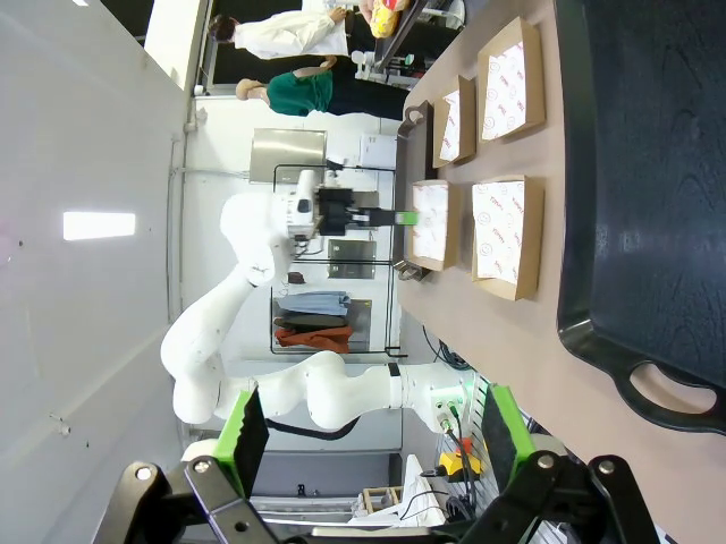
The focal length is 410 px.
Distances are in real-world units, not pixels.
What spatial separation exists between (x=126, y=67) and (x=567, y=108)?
328.4 centimetres

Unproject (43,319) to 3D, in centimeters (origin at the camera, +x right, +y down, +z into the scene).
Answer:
(-184.4, 21.3, 181.5)

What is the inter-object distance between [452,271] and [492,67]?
1.174 feet

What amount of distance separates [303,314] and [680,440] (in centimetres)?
404.9

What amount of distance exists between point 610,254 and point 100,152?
300.7 centimetres

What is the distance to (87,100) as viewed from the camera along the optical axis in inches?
80.60

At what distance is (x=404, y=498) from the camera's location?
1171 mm

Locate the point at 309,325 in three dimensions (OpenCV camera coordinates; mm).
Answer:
(-605, 451, 4134)

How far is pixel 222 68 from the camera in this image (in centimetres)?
397.9

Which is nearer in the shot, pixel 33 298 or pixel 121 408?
pixel 33 298

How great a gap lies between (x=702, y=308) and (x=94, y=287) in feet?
9.958

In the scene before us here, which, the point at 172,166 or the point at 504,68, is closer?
the point at 504,68

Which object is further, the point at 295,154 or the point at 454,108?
the point at 295,154

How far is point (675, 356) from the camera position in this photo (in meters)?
0.235

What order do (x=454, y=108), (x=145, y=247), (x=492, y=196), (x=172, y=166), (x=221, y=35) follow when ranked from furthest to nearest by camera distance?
(x=172, y=166) → (x=145, y=247) → (x=221, y=35) → (x=454, y=108) → (x=492, y=196)

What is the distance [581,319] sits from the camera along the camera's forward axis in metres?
0.344

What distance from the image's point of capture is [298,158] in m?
4.119

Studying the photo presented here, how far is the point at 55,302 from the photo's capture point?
6.319 ft

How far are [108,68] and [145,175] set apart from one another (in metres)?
1.059

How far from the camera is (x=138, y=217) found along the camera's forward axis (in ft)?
9.941

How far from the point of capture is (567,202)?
1.130 feet

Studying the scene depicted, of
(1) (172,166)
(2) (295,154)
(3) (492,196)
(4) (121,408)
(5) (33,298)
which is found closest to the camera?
(3) (492,196)

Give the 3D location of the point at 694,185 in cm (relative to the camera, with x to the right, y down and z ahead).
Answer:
(22.5, -6.7, 21.5)
